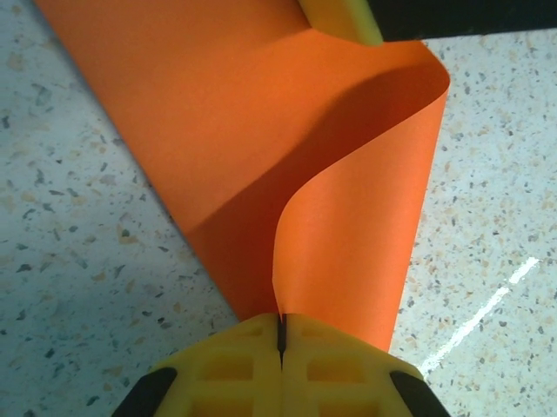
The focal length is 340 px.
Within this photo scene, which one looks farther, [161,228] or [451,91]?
[451,91]

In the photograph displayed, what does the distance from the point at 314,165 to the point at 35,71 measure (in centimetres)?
7.5

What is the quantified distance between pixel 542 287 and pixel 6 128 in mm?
192

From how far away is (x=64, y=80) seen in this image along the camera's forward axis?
0.269 ft

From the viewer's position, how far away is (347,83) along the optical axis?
104 millimetres

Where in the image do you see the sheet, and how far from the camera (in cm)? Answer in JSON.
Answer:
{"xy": [252, 112], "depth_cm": 9.4}

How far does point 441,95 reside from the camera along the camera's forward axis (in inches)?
4.52

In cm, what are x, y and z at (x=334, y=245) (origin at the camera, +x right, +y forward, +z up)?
(1.7, 10.0, -1.1)

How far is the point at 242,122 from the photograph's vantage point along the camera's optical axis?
0.093 metres

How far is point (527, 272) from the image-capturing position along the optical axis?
0.138 meters

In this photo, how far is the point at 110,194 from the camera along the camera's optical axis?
86 millimetres

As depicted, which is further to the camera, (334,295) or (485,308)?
(485,308)

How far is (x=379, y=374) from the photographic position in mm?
60

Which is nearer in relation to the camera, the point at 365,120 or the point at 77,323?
the point at 77,323

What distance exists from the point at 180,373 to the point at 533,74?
0.558 feet

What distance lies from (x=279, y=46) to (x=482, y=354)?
0.133m

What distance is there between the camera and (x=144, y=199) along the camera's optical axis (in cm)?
8.8

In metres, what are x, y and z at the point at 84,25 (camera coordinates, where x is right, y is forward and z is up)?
(-0.047, 0.082, 0.045)
